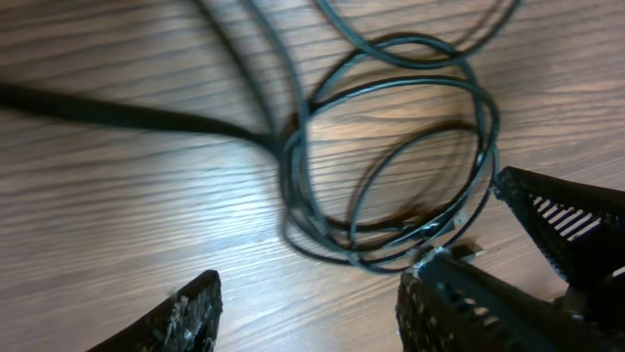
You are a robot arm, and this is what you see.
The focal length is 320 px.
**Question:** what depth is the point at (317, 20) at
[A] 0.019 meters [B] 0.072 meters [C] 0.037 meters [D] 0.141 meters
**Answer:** D

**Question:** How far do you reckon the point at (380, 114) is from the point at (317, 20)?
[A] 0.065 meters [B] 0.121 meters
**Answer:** A

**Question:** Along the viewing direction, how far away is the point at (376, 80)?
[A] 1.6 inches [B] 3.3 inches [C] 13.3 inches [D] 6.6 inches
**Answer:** D

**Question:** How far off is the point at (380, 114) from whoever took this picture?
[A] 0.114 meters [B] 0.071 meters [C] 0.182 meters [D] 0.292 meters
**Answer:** C

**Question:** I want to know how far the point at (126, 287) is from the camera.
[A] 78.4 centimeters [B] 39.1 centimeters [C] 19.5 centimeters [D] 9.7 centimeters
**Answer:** C

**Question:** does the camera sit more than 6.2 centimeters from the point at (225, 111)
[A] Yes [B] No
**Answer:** A

